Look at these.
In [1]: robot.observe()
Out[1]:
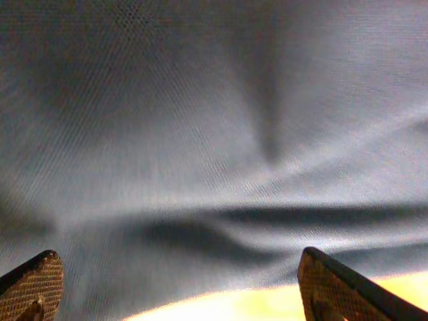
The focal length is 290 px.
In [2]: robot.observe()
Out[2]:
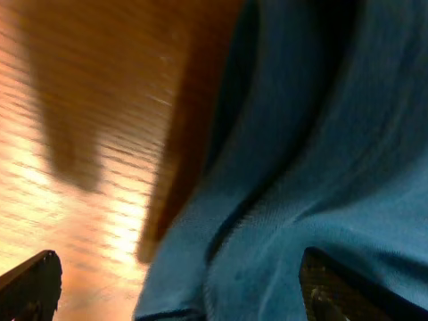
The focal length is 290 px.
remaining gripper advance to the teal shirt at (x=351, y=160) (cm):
4
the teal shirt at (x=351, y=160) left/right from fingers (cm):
right 7
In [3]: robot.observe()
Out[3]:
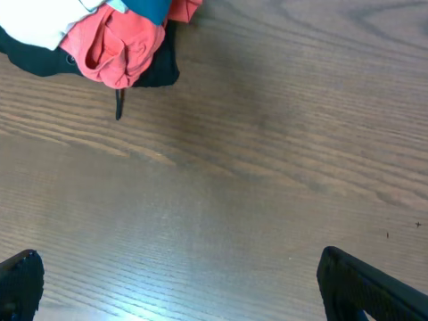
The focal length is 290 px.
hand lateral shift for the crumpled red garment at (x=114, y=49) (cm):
left 6
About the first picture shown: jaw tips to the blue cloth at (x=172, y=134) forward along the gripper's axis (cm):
5
